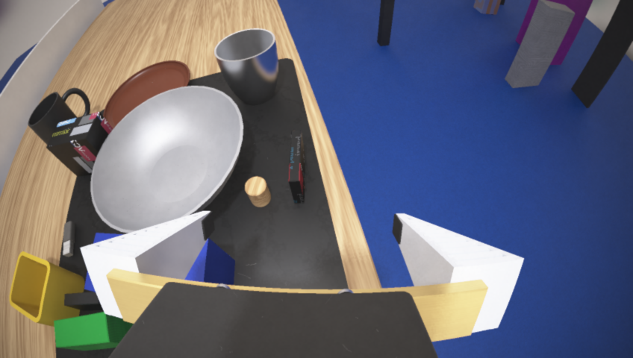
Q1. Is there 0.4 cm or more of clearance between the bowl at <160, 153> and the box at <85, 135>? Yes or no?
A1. Yes

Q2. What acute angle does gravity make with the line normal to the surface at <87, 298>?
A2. 0°

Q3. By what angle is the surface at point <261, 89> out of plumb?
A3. 11°

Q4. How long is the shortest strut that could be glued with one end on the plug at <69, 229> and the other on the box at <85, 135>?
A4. 7.8 cm

